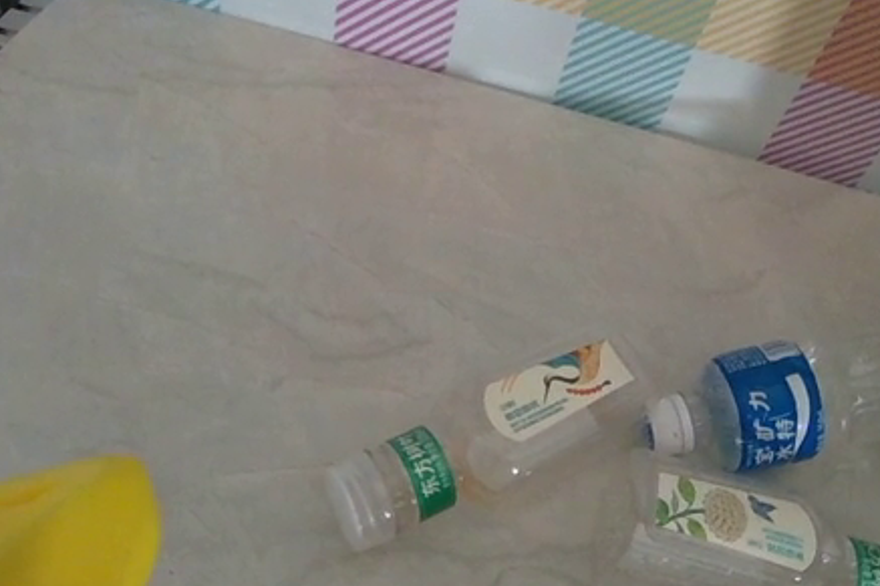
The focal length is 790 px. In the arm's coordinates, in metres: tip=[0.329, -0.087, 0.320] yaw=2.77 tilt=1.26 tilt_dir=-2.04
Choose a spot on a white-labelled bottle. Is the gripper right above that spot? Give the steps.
White-labelled bottle: at (709, 538)
Spot straight below the gripper: below the image
Offset right in the image ≈ 0.141 m
Offset up in the image ≈ 0.102 m
Image right, in the arm's axes = (cos(yaw), sin(yaw)) = (cos(2.77), sin(2.77)) = (-0.932, 0.363)
Image up, in the arm's axes = (-sin(yaw), cos(yaw)) = (-0.363, -0.932)
Move = offset right × image right + offset up × image up = 0.141 × (-0.932, 0.363) + 0.102 × (-0.363, -0.932) = (-0.168, -0.044) m
Goal = tip + move = (0.329, -0.087) + (-0.168, -0.044) = (0.161, -0.131) m
Length of the move = √((-0.168)² + (-0.044)²) = 0.174 m
Lined up (within 0.02 m)? 0.174 ≥ 0.02, so no
